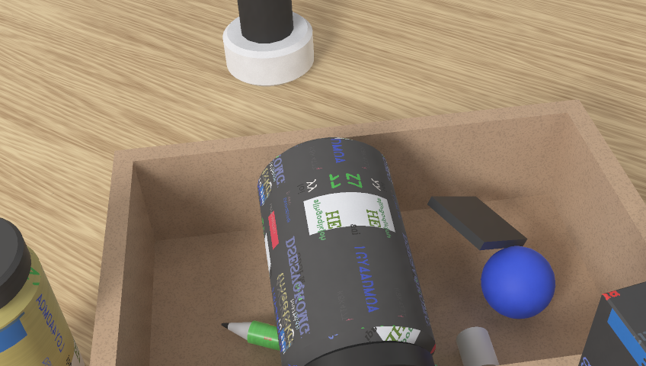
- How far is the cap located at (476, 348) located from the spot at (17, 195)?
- 35 cm.
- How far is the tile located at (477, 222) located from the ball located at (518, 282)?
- 4 cm.
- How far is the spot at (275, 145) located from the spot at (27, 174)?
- 22 cm.
